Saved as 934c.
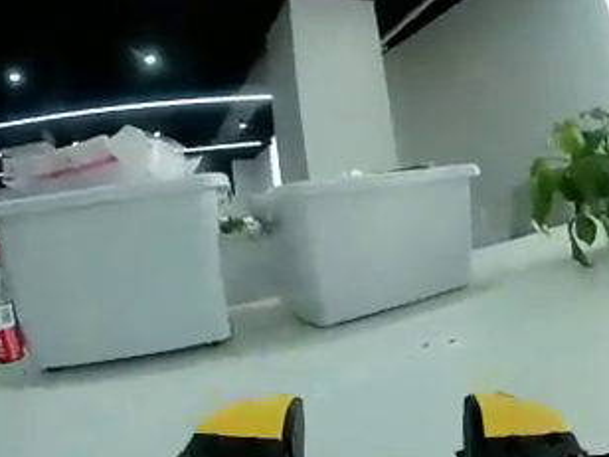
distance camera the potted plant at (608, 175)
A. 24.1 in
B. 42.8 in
A. 24.1 in
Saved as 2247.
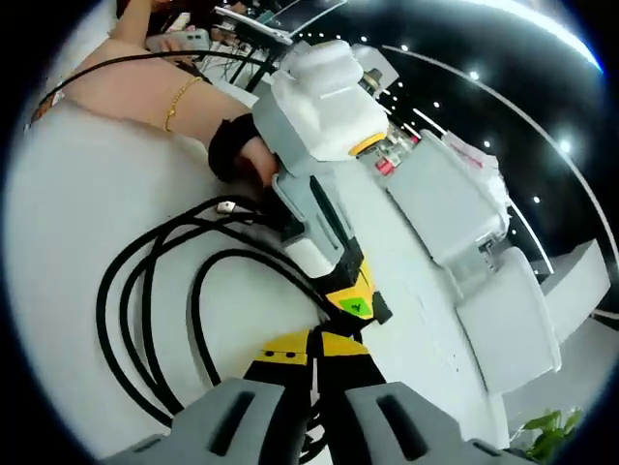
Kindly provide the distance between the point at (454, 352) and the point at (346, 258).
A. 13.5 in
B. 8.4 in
A. 13.5 in
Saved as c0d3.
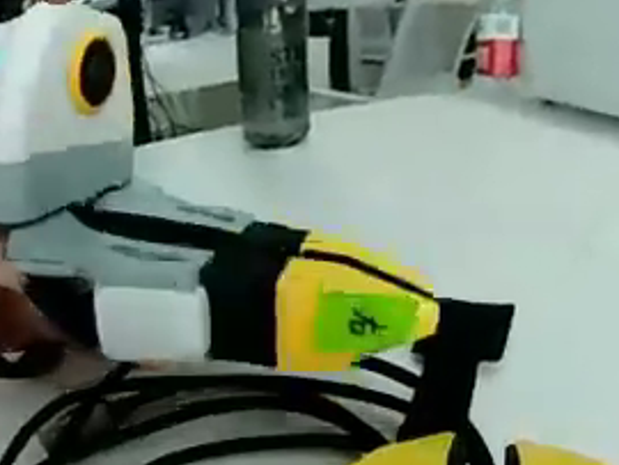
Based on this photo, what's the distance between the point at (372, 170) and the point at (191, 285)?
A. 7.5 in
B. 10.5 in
B. 10.5 in
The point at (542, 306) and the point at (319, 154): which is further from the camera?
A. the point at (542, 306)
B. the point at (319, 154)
B. the point at (319, 154)
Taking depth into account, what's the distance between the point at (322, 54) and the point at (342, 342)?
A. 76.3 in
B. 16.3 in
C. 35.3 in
A. 76.3 in
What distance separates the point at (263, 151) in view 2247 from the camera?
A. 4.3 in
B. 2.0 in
A. 4.3 in
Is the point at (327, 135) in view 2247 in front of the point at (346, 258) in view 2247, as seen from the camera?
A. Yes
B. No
A. Yes
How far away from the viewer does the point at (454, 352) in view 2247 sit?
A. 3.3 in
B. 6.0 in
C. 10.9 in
C. 10.9 in
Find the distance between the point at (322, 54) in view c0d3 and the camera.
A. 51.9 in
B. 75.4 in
B. 75.4 in
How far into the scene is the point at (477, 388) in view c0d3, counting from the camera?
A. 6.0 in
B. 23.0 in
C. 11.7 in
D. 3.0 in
A. 6.0 in
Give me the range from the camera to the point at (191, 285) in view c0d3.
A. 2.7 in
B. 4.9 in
B. 4.9 in
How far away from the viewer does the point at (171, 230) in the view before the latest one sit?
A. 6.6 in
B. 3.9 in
B. 3.9 in
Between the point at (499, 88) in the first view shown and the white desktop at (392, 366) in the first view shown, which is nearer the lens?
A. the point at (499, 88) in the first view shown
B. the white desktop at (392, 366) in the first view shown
B. the white desktop at (392, 366) in the first view shown
